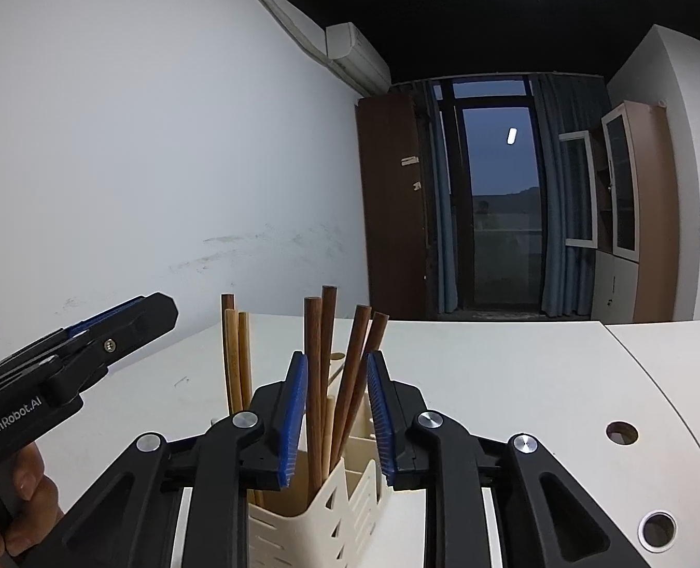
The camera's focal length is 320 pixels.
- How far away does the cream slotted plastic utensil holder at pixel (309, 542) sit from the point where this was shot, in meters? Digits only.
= 0.134
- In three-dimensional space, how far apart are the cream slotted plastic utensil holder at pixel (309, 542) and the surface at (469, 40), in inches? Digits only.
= 126.0
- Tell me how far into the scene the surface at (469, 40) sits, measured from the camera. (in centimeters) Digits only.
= 206.4
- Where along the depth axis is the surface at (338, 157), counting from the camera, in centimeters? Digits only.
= 187.7
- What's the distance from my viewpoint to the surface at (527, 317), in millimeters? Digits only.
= 2560
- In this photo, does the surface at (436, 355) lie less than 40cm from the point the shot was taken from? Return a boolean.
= false
